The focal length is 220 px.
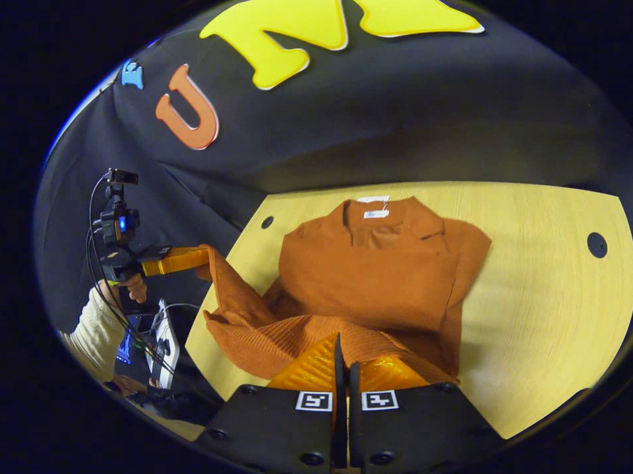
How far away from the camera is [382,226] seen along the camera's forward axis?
0.41 metres

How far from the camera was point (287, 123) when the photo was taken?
34.4 cm

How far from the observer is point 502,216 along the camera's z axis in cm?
26.0

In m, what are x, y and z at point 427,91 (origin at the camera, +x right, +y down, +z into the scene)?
(0.138, -0.228, 0.190)

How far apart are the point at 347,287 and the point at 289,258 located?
0.17 metres

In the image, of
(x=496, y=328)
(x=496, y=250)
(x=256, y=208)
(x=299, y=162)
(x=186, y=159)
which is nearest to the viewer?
(x=496, y=328)

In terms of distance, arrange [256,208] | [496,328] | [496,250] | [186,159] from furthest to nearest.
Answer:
[256,208]
[186,159]
[496,250]
[496,328]

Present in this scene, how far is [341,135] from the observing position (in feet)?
1.12

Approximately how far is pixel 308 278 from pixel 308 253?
0.07 metres

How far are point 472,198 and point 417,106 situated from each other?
0.23 metres

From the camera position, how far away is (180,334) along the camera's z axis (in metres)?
1.01

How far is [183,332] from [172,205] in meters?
0.89

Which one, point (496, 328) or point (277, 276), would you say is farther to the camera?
point (277, 276)

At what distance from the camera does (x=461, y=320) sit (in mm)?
213

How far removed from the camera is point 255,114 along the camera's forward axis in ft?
1.11

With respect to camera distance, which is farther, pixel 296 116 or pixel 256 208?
pixel 256 208

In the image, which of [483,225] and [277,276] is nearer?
[483,225]

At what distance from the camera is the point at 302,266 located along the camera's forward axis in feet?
1.41

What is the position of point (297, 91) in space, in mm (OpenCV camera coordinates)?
(-41, -267, 265)

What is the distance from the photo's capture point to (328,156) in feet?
1.37

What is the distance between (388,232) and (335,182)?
0.24 metres

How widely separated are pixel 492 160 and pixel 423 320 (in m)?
0.33

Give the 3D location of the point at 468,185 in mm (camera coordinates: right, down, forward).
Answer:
(305, -123, 340)
